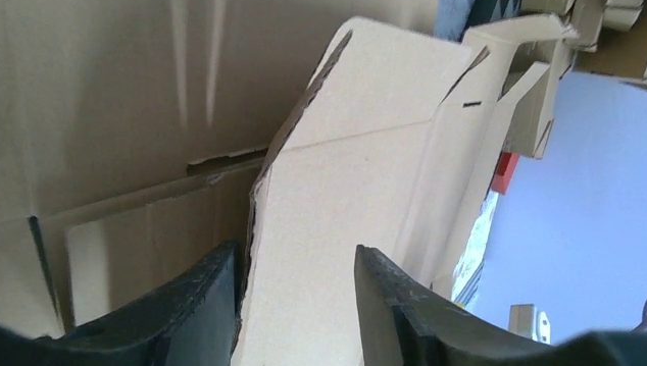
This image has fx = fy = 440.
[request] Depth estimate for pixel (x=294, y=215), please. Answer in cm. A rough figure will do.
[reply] 20
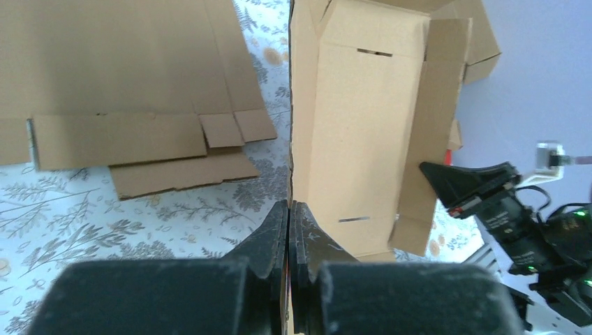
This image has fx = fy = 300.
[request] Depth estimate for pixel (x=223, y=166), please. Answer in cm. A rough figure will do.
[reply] 41
